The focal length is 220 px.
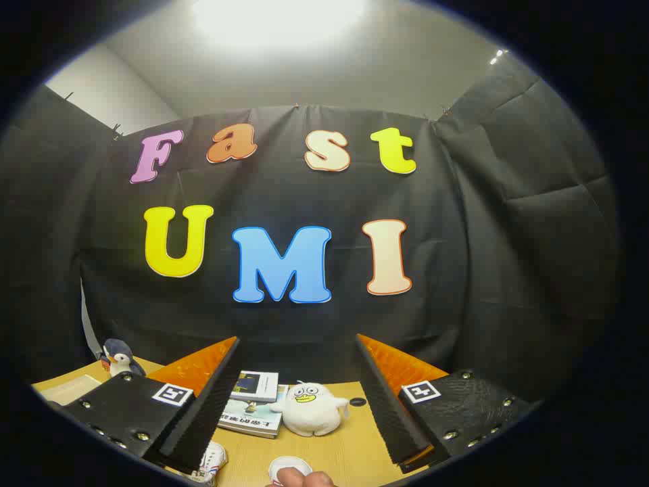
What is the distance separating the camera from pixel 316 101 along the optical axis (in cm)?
193.7

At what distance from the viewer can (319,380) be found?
0.70 m

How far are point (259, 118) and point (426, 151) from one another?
0.82 m

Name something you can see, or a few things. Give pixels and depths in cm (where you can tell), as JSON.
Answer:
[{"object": "penguin plush", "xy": [117, 358]}, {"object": "white duck plush", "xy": [313, 407], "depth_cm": 36.5}, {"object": "bench", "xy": [345, 454]}]

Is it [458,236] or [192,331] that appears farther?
[458,236]

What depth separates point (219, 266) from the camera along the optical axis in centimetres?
75.5

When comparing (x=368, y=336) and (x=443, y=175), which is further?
(x=443, y=175)

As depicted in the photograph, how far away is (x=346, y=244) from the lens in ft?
2.64

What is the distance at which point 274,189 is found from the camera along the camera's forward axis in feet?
2.72

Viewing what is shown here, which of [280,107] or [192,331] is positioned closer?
[192,331]

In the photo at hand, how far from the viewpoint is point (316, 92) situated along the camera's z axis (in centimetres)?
181.8

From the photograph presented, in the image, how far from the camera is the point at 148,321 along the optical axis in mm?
670

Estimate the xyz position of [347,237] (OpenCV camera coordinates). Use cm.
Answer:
(8.4, -2.4, 81.0)

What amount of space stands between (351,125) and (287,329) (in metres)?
1.06

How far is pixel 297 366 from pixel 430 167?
1.10m

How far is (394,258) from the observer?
79.4cm

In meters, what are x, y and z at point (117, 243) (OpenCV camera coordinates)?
(-0.970, -0.013, 0.710)

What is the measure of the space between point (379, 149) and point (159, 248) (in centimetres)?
107.1
